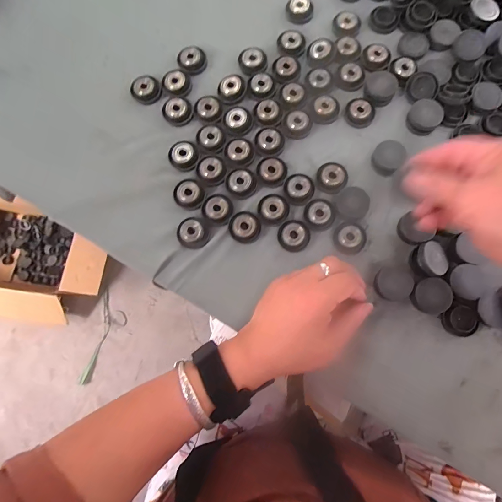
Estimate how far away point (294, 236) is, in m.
0.293
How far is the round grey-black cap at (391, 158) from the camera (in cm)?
31.1
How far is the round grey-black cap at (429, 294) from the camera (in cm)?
28.3
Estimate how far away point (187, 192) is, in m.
0.305
